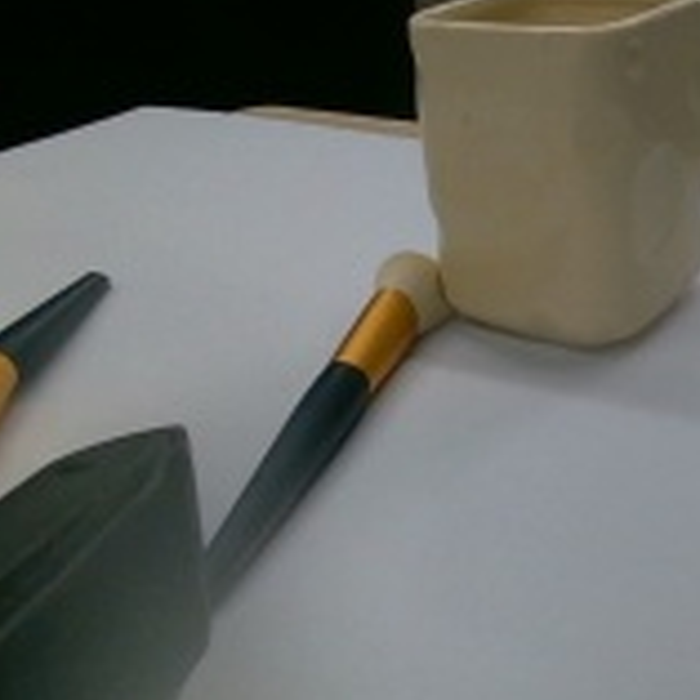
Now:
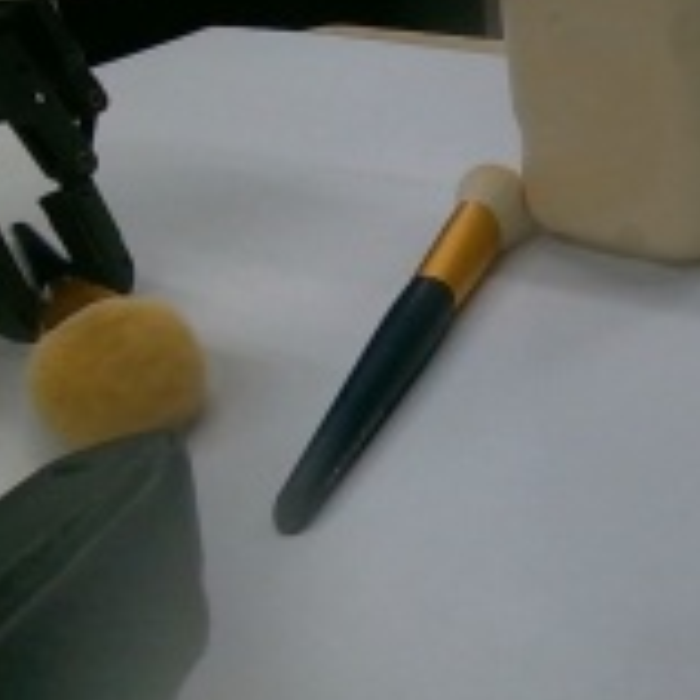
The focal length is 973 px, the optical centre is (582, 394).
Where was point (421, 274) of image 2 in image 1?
[337, 359]
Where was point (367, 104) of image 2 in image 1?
[295, 188]
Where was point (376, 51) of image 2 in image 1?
[306, 134]
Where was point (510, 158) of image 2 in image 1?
[428, 246]
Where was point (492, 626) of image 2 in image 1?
out of view
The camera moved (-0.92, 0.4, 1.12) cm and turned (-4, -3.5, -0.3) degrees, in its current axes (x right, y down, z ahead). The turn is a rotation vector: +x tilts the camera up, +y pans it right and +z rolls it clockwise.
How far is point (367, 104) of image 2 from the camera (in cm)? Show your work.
In image 1: (295, 188)
Lens distortion: small
Corrected for the turn = (295, 188) rotated by (4, 3.5, 0.3) degrees = (355, 118)
Parallax in y = 118 − 104 = 14 px
Pixels from centre = 118 − 394 = -276 px
Depth = (focal length × move down − pixels from centre × move ahead) ÷ parallax = (973 × 0.4 − (-276) × 1.12) ÷ 14 = (389.2 − (-309.12)) ÷ 14 = 698.32 ÷ 14 = 49.9 cm
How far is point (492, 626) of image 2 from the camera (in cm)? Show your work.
In image 1: out of view, so can't triangulate
Depth by eye ≈ 20.1 cm
